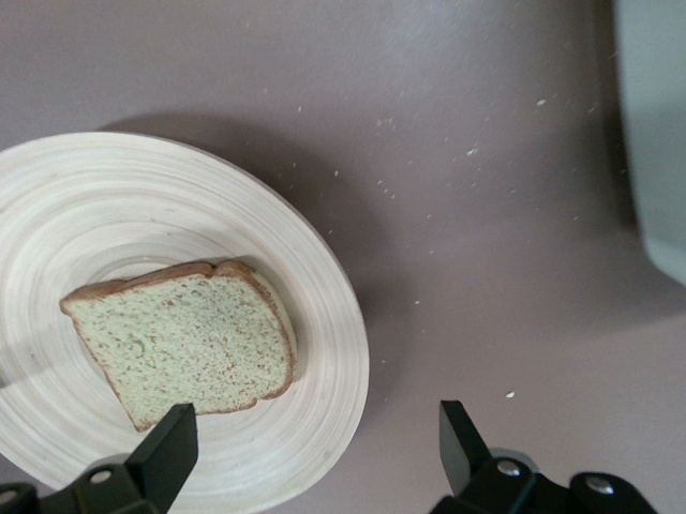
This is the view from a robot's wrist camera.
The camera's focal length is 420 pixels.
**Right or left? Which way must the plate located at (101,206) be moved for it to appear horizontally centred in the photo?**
right

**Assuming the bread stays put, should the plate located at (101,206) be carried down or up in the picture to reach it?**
down

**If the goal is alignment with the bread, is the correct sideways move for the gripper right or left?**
left

